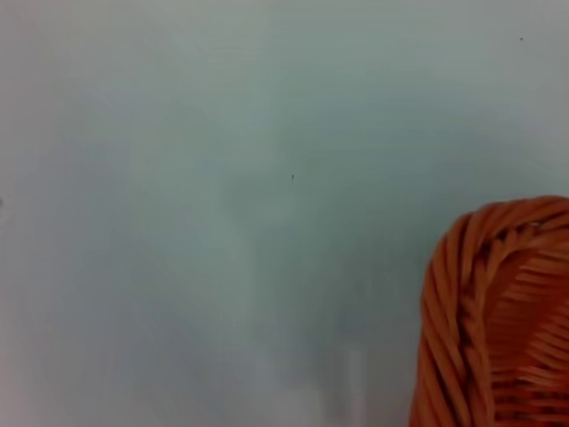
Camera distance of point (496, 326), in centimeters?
24.8 centimeters
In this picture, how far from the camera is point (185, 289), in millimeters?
253 millimeters
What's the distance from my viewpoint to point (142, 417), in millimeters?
234 millimeters
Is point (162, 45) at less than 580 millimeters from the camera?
yes
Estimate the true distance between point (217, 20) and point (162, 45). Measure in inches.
1.0 inches
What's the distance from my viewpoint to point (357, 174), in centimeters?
28.7 centimeters
